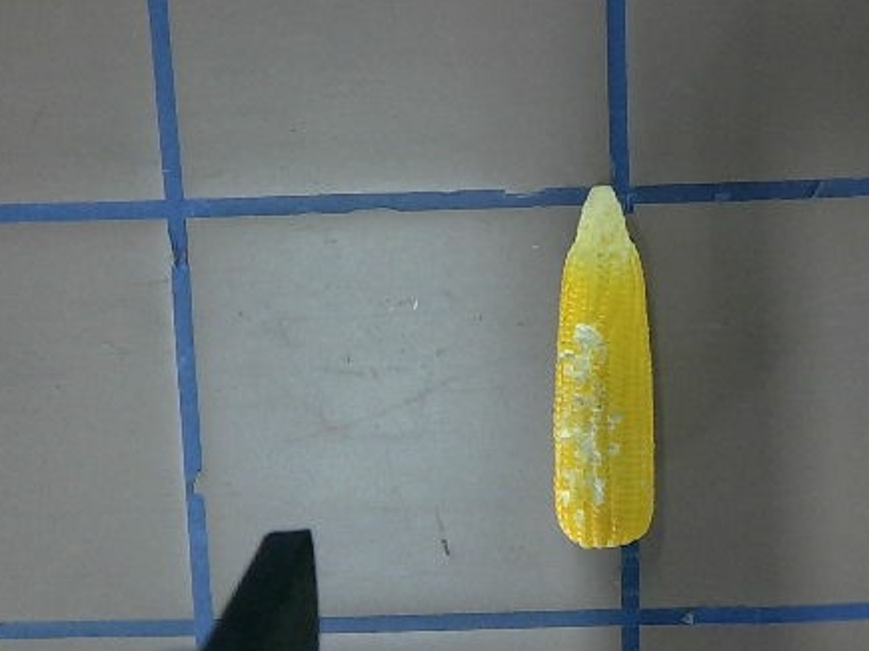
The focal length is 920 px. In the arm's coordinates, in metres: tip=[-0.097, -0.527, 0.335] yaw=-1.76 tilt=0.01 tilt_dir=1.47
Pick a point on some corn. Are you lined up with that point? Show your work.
Corn: pixel (604, 424)
Where the gripper would land: (548, 257)
Offset right in the image: about 0.027 m
Offset up in the image: about -0.082 m
Image right, in the arm's axes = (cos(yaw), sin(yaw)) = (cos(-1.76), sin(-1.76)) = (-0.188, -0.982)
Image up, in the arm's axes = (-sin(yaw), cos(yaw)) = (0.982, -0.188)
Move = offset right * image right + offset up * image up = 0.027 * (-0.188, -0.982) + (-0.082) * (0.982, -0.188) = (-0.086, -0.011) m
Goal = tip + move = (-0.097, -0.527) + (-0.086, -0.011) = (-0.183, -0.538) m
Distance to move = sqrt((-0.086)^2 + (-0.011)^2) = 0.087 m
Lined up (within 0.02 m)? 0.087 >= 0.02, so no
